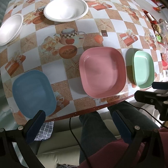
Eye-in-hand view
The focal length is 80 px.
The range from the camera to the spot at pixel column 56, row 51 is 9.0 inches.
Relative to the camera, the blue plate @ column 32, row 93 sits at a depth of 8.9 inches.
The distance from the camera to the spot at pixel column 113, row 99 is 10.8 inches.
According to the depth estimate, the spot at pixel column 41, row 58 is 8.9 inches from the camera.
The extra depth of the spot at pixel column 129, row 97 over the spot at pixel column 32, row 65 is 2.4 inches.
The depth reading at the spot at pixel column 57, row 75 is 9.6 inches.
